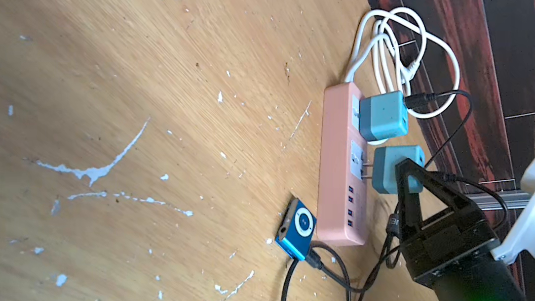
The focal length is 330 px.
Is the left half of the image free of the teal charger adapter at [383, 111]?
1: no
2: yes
2: yes
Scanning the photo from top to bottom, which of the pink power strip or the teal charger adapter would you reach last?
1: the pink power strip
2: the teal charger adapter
1: the pink power strip
